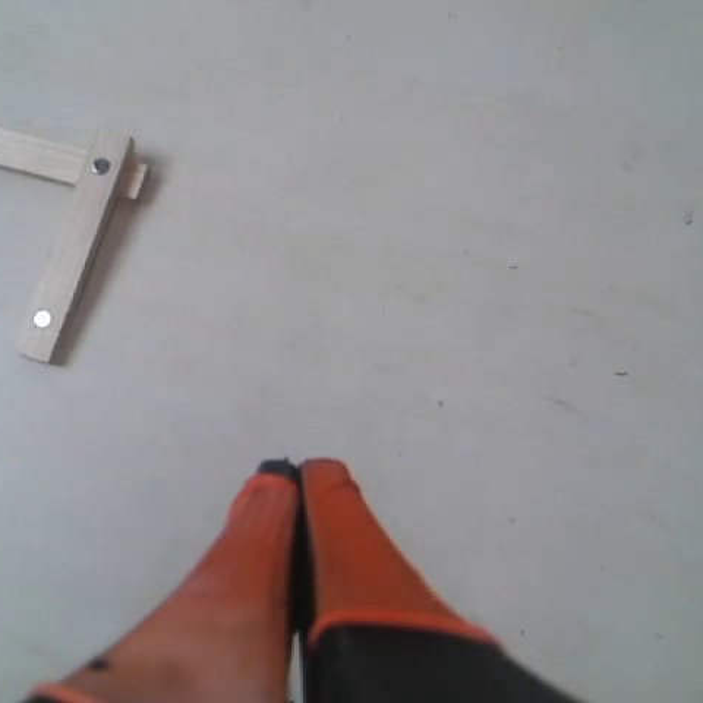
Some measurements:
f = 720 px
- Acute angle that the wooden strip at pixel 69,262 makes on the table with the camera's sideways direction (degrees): 74
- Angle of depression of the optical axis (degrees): 75
